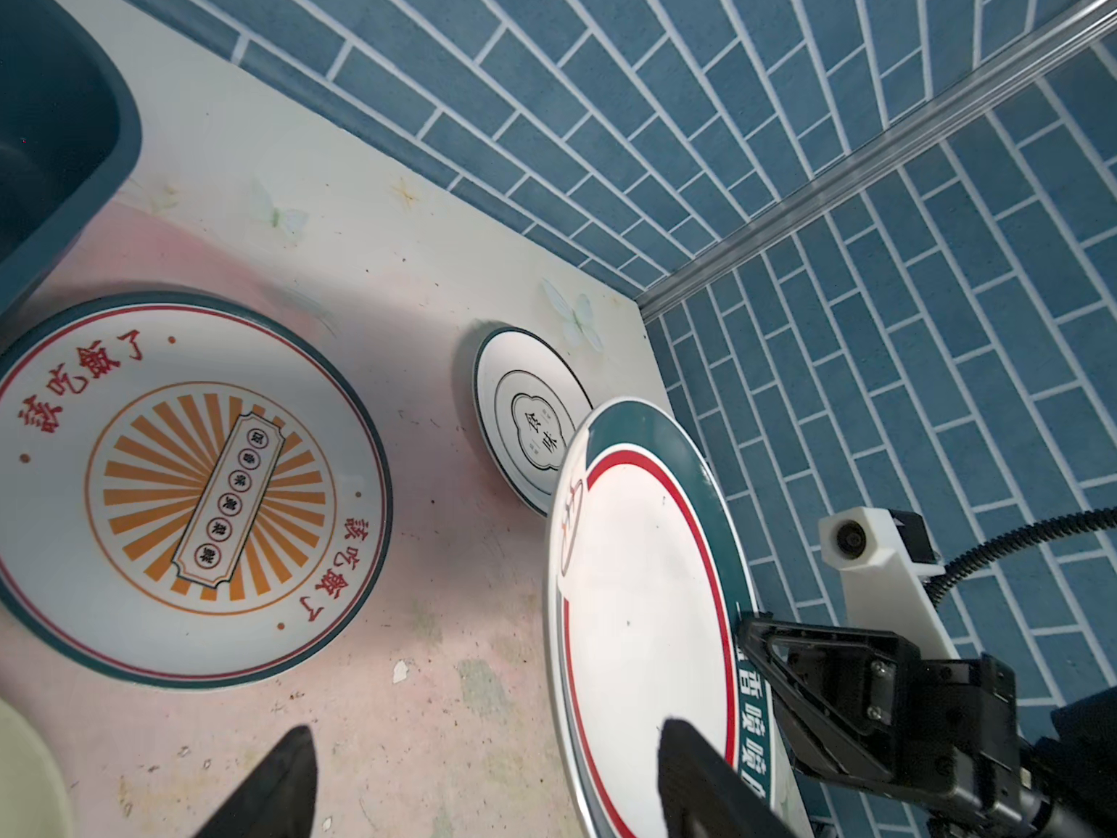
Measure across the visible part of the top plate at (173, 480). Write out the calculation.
True size ≈ 17.5 cm
Opposite edges: (136, 681), (212, 298)
Size in pixels = √((212 - 136)² + (681 - 298)²) = 390 px
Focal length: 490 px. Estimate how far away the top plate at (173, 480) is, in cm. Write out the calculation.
Distance from the camera = focal length · true size / size in pixels = 490 · 17.5 / 390 = 22.0 cm
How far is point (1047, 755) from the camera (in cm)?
19.8
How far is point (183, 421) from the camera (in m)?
0.242
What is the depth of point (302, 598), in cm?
25.0
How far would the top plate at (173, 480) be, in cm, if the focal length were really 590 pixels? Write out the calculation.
Distance from the camera = focal length · true size / size in pixels = 590 · 17.5 / 390 = 26.5 cm
